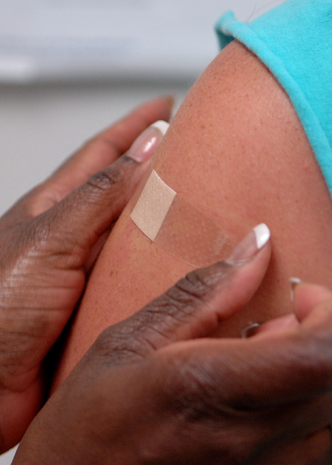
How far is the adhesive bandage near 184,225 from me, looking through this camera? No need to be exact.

23 centimetres

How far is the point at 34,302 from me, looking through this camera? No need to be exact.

28 centimetres

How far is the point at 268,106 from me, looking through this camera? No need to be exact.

22 centimetres

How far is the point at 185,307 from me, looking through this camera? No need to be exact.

21 centimetres

